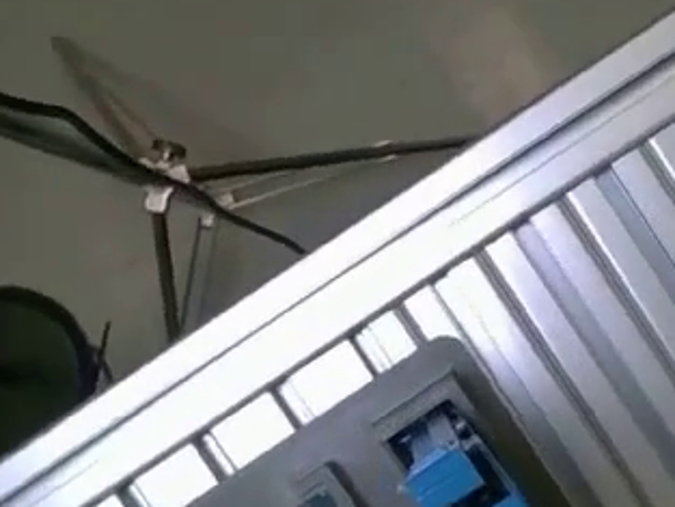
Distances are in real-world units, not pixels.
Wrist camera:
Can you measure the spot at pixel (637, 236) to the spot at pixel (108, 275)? 93.2 centimeters.
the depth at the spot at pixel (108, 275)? 118.0 centimeters.
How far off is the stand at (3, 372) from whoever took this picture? 111.4 centimeters.
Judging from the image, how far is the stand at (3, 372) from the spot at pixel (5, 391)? 2.5 centimeters.
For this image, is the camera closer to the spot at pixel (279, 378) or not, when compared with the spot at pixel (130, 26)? Yep.
